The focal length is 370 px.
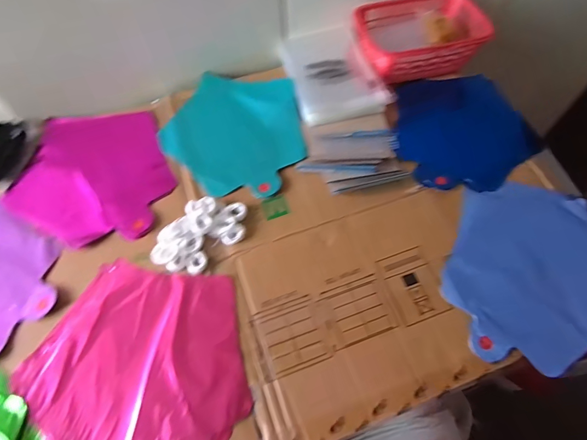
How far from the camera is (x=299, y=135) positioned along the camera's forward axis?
1.894 feet

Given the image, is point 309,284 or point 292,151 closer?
point 309,284

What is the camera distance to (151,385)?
1.388 ft

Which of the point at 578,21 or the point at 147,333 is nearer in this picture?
the point at 147,333

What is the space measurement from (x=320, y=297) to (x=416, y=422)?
9.51 inches

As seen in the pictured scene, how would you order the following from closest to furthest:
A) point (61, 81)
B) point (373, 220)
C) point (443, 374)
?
point (443, 374)
point (373, 220)
point (61, 81)

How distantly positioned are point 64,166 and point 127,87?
6.79 inches

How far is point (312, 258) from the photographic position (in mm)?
493

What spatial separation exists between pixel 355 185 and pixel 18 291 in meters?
0.46

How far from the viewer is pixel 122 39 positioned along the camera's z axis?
0.61m

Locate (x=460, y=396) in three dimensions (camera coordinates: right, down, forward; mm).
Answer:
(524, 554, 1143)

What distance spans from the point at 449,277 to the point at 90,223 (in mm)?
499

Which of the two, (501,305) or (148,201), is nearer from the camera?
(501,305)

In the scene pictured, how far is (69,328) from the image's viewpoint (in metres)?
0.46

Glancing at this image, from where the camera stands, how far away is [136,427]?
0.40 metres

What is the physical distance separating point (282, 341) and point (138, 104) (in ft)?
1.56

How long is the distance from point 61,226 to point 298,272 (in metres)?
0.34

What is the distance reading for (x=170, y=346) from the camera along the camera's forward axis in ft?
1.45

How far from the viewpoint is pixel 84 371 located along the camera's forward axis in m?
0.43

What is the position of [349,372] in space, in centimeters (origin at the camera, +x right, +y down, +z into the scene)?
(6.6, 18.2, 43.6)

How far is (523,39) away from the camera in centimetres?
105.0

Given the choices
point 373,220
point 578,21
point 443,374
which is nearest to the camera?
point 443,374

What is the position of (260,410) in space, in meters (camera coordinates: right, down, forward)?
(-0.037, 0.215, 0.417)
